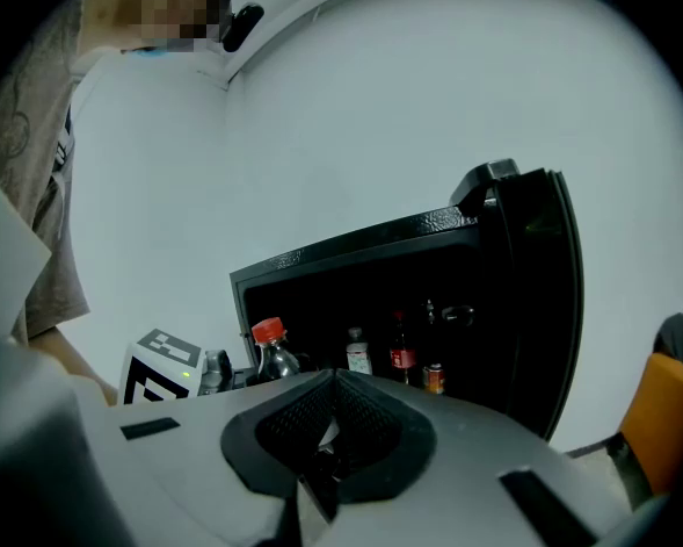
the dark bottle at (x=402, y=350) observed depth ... 352 mm
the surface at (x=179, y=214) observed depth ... 640 mm
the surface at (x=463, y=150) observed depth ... 420 mm
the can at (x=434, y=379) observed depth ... 324 mm
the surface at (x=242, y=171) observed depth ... 821 mm
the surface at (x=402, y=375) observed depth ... 373 mm
